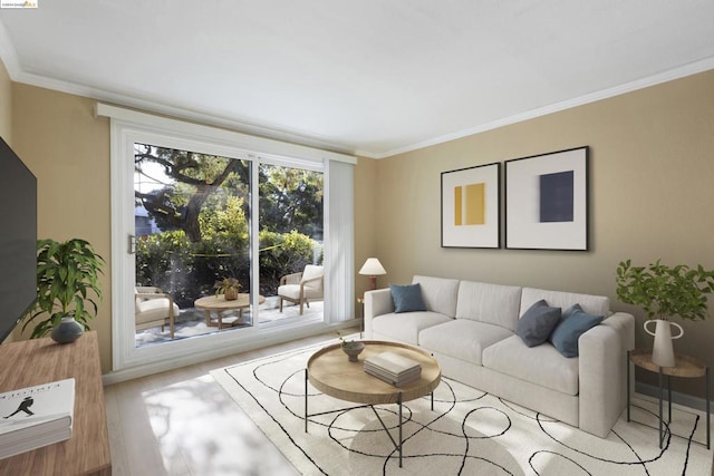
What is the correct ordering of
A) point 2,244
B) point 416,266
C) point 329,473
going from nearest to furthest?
point 2,244, point 329,473, point 416,266

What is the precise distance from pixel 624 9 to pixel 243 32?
2.24m

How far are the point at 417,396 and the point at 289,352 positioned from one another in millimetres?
2185

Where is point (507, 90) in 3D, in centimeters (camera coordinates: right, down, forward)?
(132, -130, 308)

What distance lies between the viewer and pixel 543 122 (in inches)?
137

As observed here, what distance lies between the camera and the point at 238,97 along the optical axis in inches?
126

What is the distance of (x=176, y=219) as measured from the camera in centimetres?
363

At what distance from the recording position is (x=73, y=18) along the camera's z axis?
205 centimetres

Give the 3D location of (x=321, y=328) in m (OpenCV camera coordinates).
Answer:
(-0.47, 1.21, 4.69)

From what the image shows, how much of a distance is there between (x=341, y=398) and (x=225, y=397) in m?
1.33

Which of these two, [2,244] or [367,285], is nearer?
[2,244]

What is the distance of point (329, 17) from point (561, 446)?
2.95 metres

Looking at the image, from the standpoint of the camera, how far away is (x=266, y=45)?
92.0 inches

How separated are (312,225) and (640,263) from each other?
349 centimetres

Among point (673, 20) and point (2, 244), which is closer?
point (2, 244)

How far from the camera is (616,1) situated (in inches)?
76.0

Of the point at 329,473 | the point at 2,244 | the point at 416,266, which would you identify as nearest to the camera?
the point at 2,244

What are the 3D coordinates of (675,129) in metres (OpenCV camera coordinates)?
(2.48, -0.84, 2.72)

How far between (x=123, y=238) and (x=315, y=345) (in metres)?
2.31

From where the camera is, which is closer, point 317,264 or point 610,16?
point 610,16

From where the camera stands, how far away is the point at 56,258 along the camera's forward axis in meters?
2.36

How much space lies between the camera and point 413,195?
15.7ft

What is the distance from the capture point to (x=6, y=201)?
1.24m
